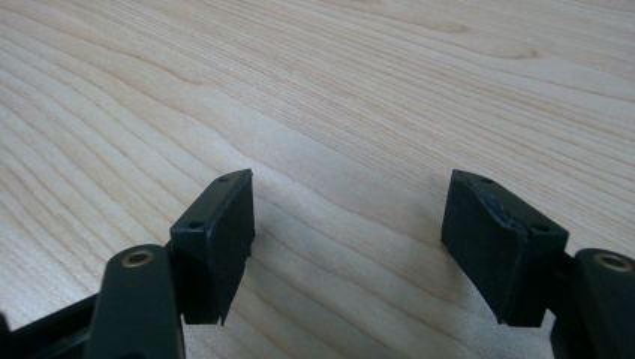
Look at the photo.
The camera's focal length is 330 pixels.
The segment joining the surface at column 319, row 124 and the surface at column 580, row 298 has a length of 9.7 cm.
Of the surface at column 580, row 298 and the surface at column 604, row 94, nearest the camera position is the surface at column 580, row 298.
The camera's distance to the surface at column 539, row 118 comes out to 12.9 cm.
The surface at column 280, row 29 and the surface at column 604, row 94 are 14.5 cm apart.
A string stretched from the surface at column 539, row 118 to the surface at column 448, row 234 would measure 6.9 cm.
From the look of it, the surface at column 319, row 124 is 13.0 cm from the camera.
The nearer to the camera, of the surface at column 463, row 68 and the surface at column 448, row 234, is the surface at column 448, row 234.
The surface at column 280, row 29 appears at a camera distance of 16.0 cm.
